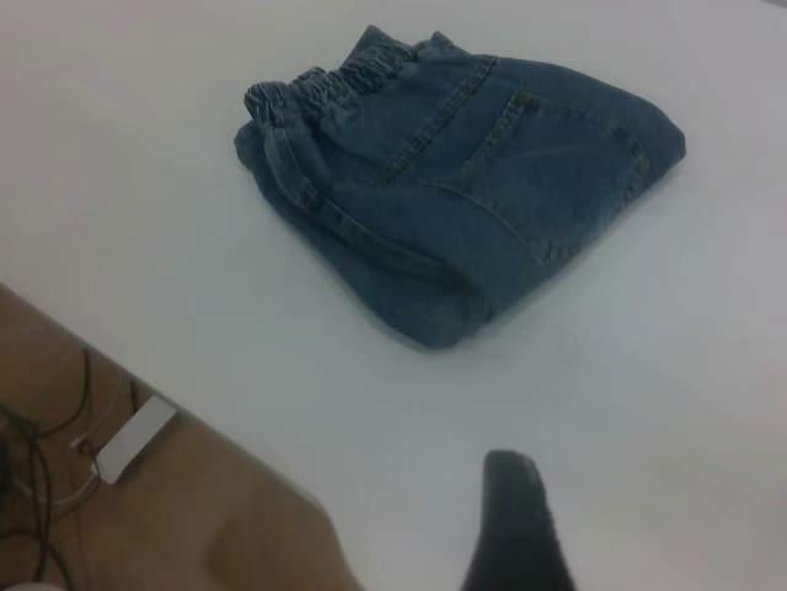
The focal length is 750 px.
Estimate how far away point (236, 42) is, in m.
0.691
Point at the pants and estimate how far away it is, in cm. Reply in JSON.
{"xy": [480, 185], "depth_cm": 49.7}
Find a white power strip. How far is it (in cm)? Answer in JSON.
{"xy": [133, 436], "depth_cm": 149.9}
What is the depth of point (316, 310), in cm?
52.6
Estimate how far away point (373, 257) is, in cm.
49.0
